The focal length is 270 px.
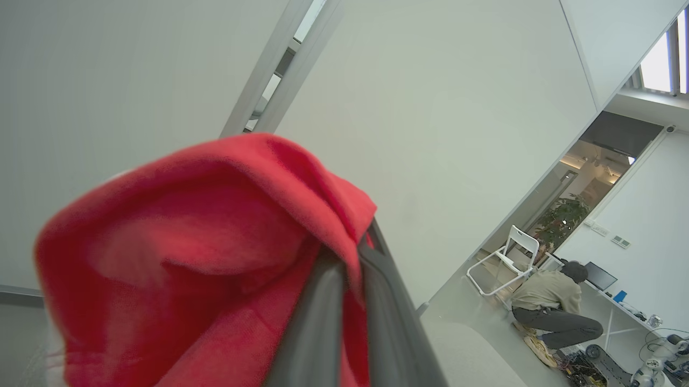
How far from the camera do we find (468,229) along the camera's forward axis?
3.323ft

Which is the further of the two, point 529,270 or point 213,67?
point 529,270

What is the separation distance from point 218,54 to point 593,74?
109.0 cm

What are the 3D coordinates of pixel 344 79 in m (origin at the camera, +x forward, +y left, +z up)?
(0.538, -0.003, 0.229)

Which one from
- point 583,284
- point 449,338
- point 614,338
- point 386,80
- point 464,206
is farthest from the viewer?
point 583,284

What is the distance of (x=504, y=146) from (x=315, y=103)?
64.2 cm

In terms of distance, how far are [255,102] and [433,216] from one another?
2.153ft

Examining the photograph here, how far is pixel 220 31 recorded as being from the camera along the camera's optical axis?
42.5 centimetres

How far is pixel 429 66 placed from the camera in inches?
23.04

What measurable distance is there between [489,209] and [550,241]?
10.563ft

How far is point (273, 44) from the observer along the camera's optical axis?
464 mm

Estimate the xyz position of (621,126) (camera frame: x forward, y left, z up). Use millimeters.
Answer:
(3017, -3332, 796)

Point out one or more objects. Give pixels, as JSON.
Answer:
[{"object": "red clothing", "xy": [204, 258]}]

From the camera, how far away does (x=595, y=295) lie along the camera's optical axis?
2.685 m

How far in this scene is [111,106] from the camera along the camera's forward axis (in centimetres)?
42.0

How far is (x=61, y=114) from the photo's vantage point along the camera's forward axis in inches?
15.66

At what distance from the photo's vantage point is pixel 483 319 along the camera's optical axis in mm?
2235

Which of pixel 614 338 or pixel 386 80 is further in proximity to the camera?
pixel 614 338
